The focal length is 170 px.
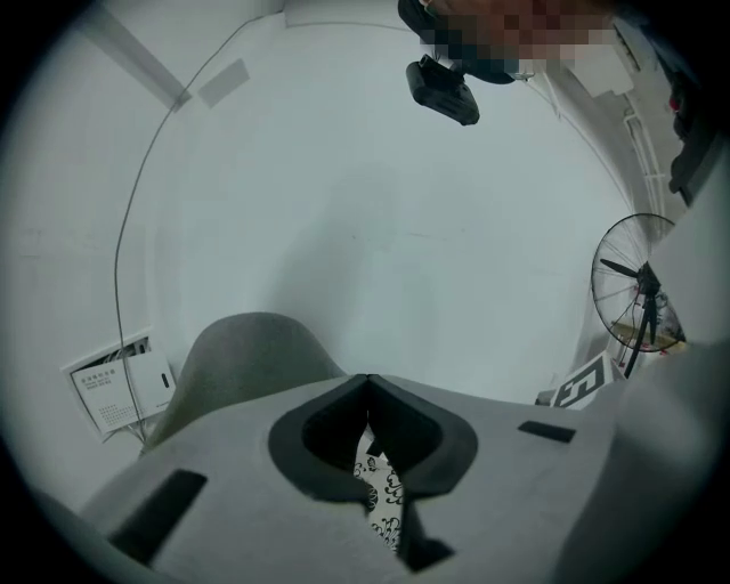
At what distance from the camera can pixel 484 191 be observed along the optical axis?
0.454 meters

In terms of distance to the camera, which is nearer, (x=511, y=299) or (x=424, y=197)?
(x=424, y=197)

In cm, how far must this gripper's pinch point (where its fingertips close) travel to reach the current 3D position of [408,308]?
37.4

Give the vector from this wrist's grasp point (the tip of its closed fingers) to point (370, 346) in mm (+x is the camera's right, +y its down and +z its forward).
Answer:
(3, 99, 351)

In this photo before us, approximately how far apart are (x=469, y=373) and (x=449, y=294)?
0.955 feet

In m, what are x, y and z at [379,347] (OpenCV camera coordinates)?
(0.036, 0.157, 0.464)

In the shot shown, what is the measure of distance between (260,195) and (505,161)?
0.841 meters

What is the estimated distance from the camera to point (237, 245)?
39.6 centimetres

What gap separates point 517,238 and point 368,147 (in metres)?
0.581

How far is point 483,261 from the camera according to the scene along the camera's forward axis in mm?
480

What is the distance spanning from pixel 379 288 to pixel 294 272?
224mm

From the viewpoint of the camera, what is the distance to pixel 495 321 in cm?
50.6

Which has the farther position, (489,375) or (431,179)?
(489,375)

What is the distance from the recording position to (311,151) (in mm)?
387

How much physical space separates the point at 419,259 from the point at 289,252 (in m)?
0.346

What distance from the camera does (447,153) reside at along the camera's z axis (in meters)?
0.426

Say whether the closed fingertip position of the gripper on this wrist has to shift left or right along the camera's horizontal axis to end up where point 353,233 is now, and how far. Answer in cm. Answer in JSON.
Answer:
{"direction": "left", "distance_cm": 4.2}

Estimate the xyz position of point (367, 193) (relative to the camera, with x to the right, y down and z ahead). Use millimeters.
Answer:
(4, -259, 422)

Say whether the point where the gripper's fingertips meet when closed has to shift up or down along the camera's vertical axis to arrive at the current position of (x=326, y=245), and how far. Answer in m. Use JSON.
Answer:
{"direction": "up", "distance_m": 0.169}

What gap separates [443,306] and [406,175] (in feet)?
1.282

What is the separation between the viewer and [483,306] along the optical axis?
495 millimetres

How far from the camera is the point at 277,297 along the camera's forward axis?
1.396 feet

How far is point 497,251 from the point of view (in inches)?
19.02

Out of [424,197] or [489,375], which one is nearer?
[424,197]

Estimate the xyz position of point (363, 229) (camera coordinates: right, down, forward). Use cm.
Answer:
(-0.8, -15.9, 43.2)
